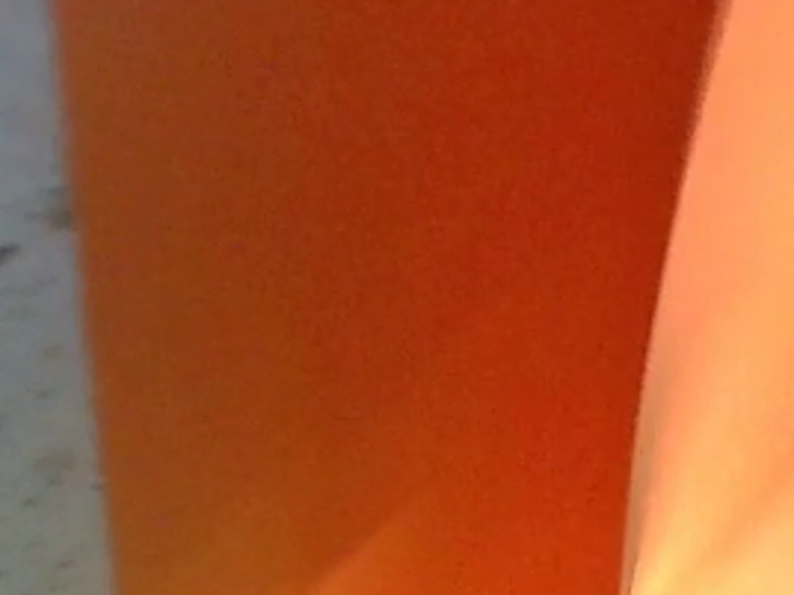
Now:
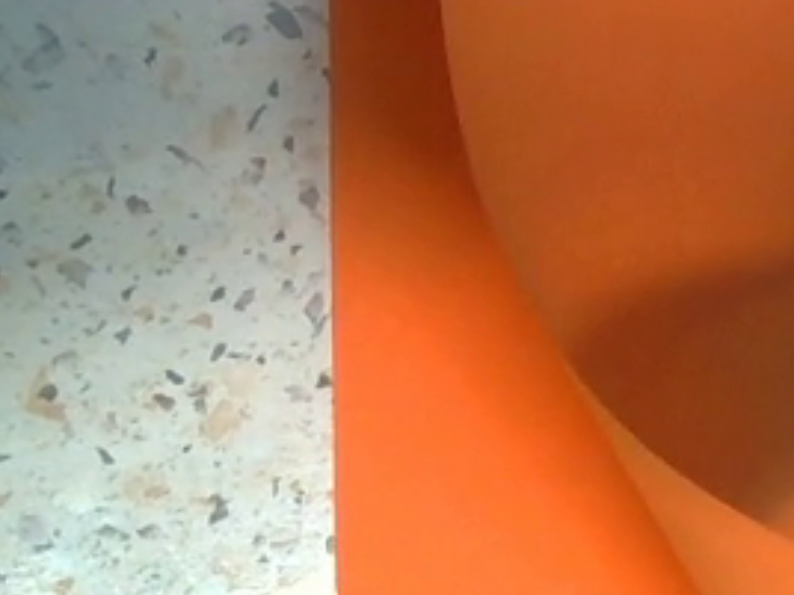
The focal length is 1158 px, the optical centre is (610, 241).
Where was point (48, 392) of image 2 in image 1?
out of view
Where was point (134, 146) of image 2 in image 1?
out of view
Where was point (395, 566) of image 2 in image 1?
out of view
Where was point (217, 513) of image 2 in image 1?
out of view
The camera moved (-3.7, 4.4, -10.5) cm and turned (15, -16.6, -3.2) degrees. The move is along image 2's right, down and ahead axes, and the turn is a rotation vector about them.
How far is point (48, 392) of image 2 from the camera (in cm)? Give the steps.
In image 1: out of view, so can't triangulate
Depth by eye ≈ 13.1 cm
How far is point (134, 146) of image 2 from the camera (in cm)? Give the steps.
In image 1: out of view, so can't triangulate
Depth by eye ≈ 13.2 cm
